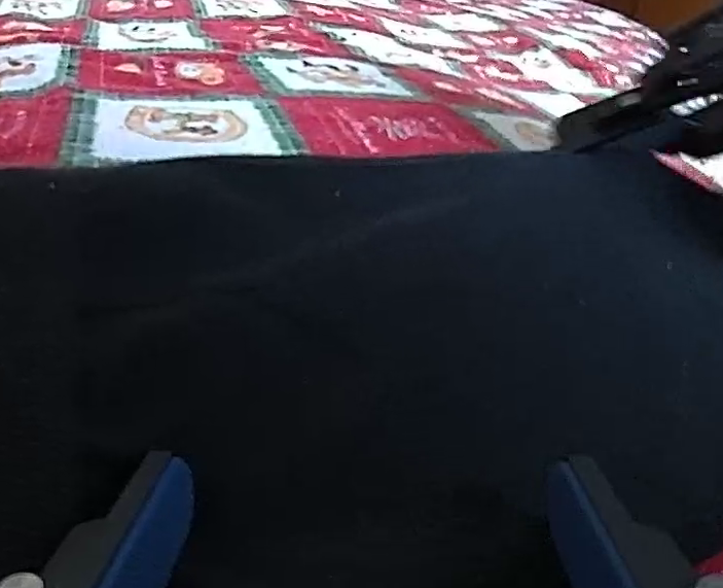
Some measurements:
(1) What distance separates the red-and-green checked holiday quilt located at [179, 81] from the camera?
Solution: 30.4 cm
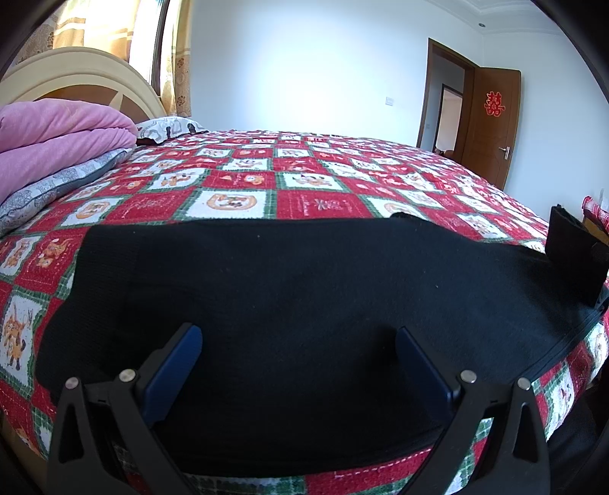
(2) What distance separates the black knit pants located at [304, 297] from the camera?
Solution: 12.0 cm
